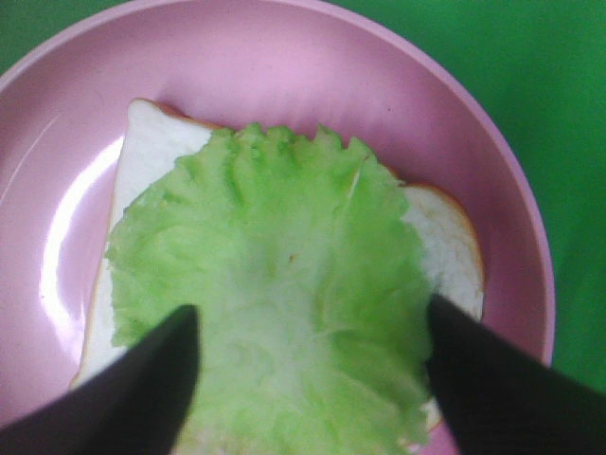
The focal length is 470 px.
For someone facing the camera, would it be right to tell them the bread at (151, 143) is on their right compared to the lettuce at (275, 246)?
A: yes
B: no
A
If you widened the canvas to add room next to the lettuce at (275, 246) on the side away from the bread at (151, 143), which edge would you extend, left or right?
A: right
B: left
A
